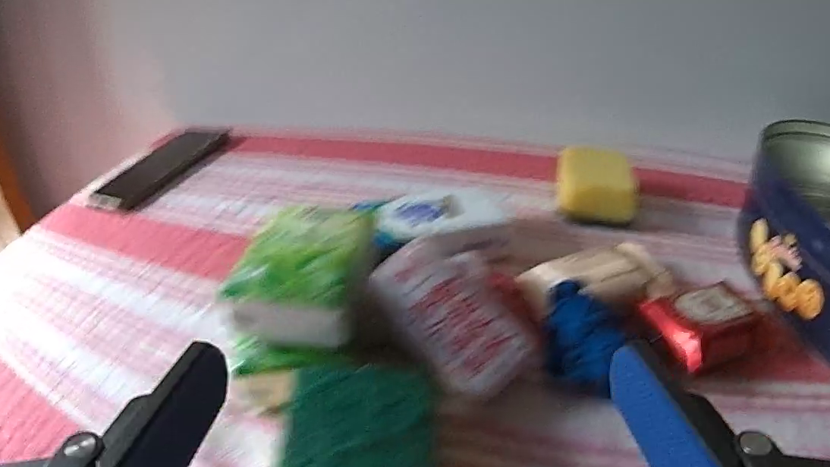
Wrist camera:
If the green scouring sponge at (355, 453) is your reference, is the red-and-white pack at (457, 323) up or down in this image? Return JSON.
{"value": "up"}

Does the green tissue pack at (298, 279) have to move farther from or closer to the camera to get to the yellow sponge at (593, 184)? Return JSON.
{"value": "farther"}

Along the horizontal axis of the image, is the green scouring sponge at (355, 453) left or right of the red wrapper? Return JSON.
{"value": "left"}

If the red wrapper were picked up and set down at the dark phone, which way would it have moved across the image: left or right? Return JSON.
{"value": "left"}

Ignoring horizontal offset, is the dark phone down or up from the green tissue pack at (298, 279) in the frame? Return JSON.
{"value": "up"}

